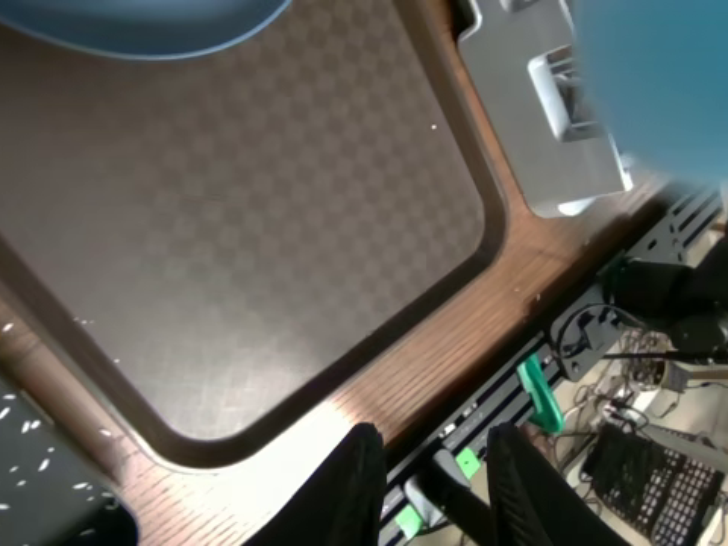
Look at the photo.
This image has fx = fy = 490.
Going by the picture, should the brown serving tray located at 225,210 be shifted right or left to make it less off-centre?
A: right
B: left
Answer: A
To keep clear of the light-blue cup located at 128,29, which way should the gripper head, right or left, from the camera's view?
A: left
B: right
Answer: B
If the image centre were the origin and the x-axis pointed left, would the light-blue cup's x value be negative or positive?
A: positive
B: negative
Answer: A
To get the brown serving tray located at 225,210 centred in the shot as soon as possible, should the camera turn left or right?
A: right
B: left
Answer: B
